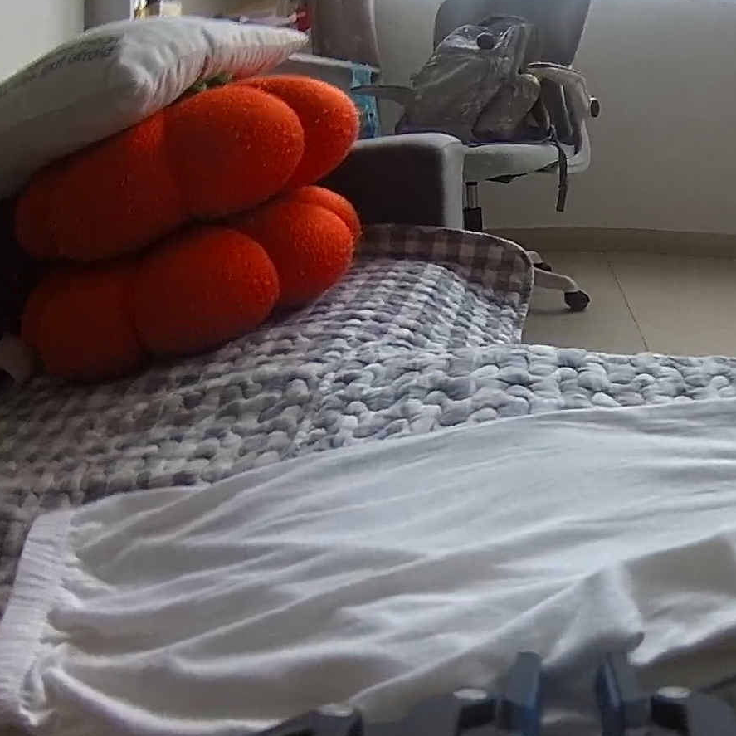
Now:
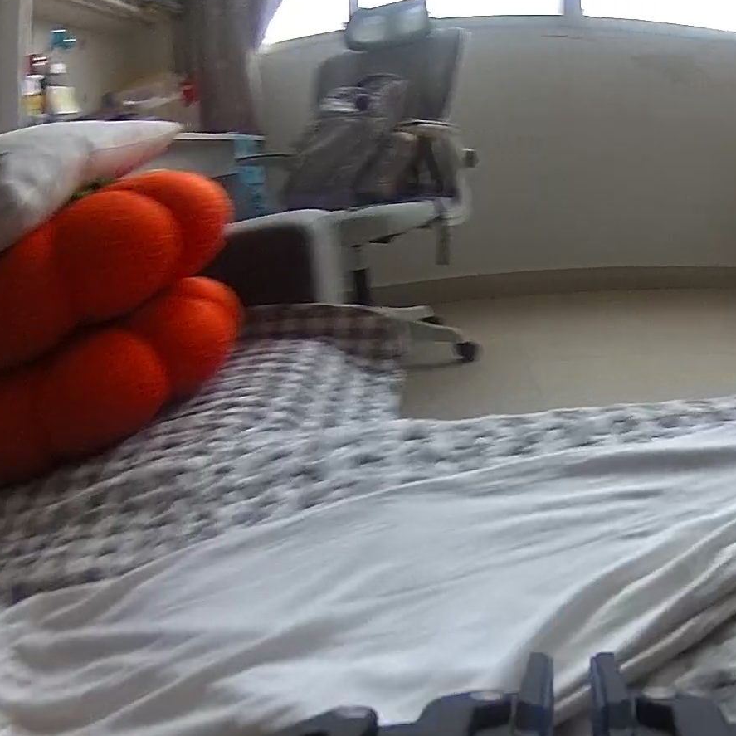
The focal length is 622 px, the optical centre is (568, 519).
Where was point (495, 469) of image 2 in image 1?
[665, 407]
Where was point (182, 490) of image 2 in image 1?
[295, 397]
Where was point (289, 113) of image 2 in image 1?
[406, 48]
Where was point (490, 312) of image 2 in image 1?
[600, 266]
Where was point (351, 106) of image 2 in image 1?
[473, 44]
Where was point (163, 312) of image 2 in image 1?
[281, 216]
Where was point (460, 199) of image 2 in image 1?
[581, 147]
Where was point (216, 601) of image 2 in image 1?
[339, 517]
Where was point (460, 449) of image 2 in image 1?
[619, 383]
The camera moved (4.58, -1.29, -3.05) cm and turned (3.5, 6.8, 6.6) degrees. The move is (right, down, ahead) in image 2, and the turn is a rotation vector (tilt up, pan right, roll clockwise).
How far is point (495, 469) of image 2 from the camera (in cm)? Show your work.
In image 1: (665, 407)
Lens distortion: small
With the camera's turn undone = (665, 407) rotated by (-3.5, -6.8, -6.6) degrees = (579, 441)
Shift in x = 579 − 495 = 84 px
Pixels from centre = 579 − 568 = 11 px
Depth = (focal length × move right − pixels from centre × move ahead) / shift = (622 × 4.58 − 11 × (-3.05)) / 84 = (2848.76 − (-33.55)) / 84 = 2882.31 / 84 = 34.3 cm
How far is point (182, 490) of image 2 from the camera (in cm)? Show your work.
In image 1: (295, 397)
Lens distortion: too large to triangulate
Depth ≈ 36.5 cm
